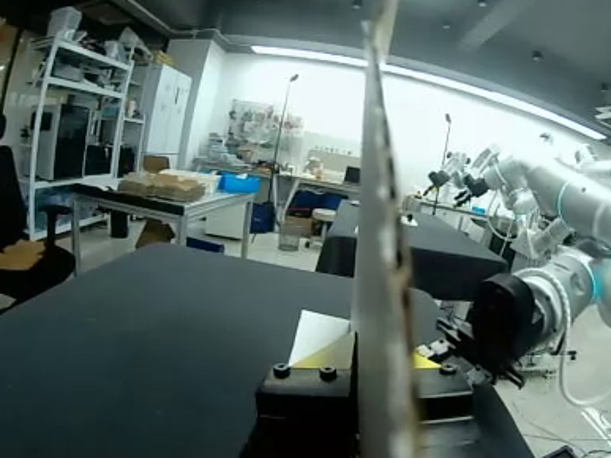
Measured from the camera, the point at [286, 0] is 404 centimetres away.
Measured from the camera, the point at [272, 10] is 413 centimetres away.
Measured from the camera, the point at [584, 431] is 96 centimetres away.
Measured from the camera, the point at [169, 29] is 391 centimetres away.
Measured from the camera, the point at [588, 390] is 128 centimetres away.
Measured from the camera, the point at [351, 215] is 169 centimetres away.
